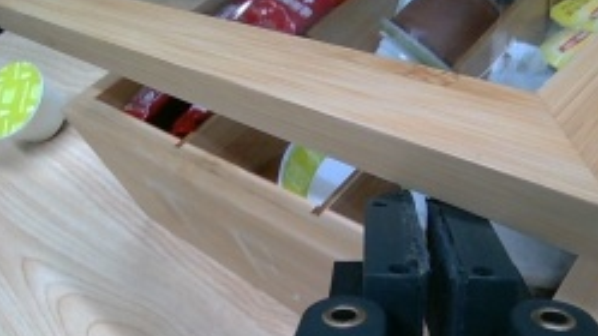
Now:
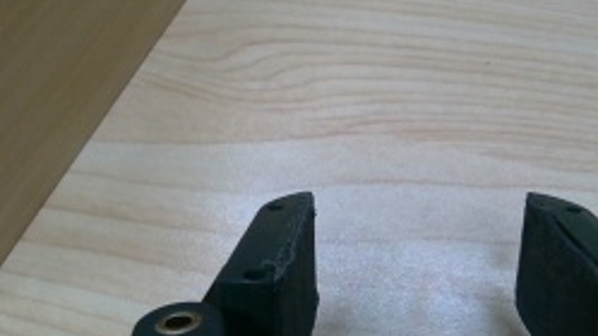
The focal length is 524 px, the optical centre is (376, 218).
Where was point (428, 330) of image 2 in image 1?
out of view
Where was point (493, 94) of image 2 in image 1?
out of view
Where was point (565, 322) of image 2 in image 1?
on the gripper
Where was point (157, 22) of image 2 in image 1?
out of view
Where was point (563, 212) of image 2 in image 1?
on the gripper
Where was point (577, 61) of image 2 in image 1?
out of view
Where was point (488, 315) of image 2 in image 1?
out of view
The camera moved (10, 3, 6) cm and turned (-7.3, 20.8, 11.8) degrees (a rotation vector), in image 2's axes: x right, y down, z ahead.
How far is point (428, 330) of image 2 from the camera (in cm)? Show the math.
Same point in image 1: out of view, so can't triangulate
Depth ~ 11.3 cm
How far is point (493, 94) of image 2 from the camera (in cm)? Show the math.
Same point in image 1: out of view, so can't triangulate
Depth ~ 14.6 cm
